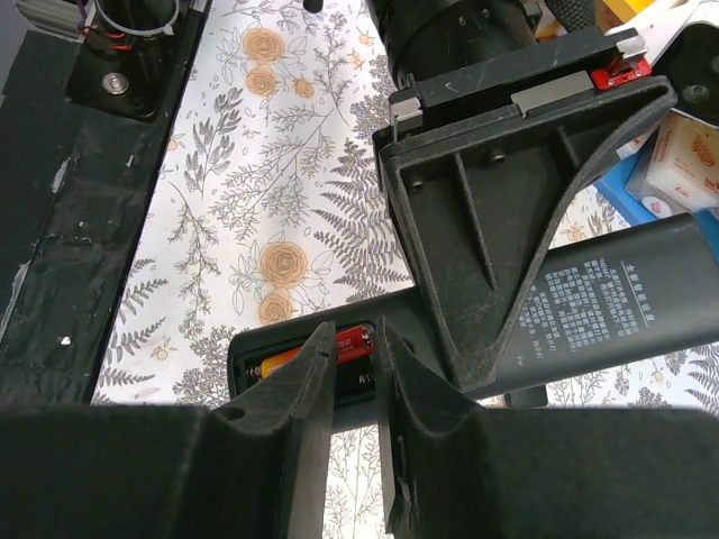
Input: I'm trying to figure out if the spot at (202, 361) or the remote near (629, 314) is closer to the camera. Which?
(a) the remote near (629, 314) (b) the spot at (202, 361)
Output: a
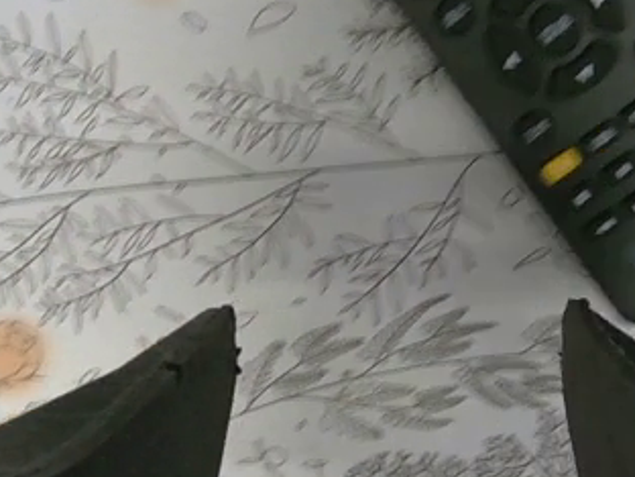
Input: I'm trying to figure out if the spot at (106, 125) or the spot at (135, 427) is closer to the camera. Which?
(a) the spot at (135, 427) (b) the spot at (106, 125)
Output: a
